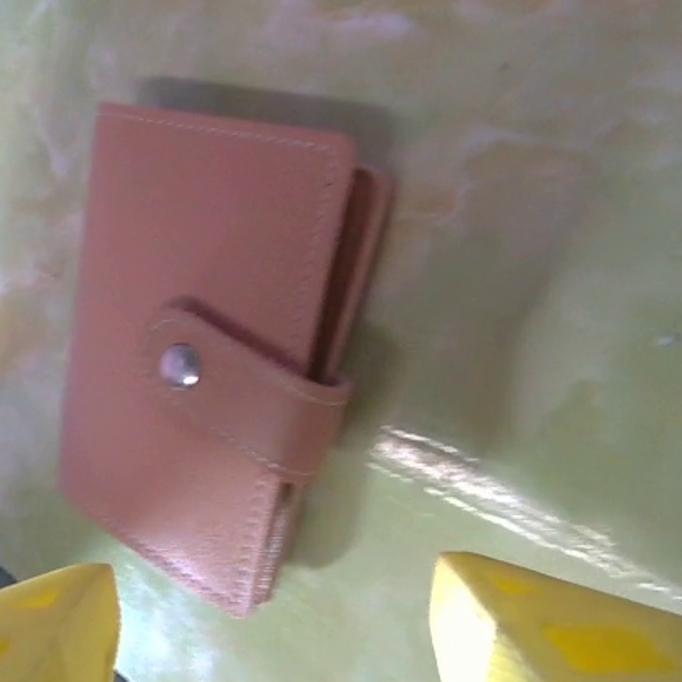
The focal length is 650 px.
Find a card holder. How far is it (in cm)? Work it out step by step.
Location: (232, 229)
Edges: (186, 584), (247, 123)
Apparent size = √((247 − 186)² + (584 − 123)²) = 465 px
Physical size ≈ 10.5 cm
Depth = focal length × physical size ÷ apparent size = 650 × 10.5 ÷ 465 = 14.7 cm
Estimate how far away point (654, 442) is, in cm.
10.6
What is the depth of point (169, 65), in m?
0.162
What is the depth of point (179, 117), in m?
0.142
